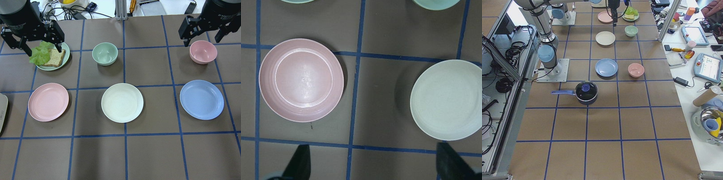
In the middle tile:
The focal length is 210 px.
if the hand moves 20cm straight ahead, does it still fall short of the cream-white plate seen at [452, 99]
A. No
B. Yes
B.
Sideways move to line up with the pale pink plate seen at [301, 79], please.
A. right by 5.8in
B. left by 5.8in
B.
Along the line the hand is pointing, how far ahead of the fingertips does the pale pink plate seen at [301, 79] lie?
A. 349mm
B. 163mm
A.
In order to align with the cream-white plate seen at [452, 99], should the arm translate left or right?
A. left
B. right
B.
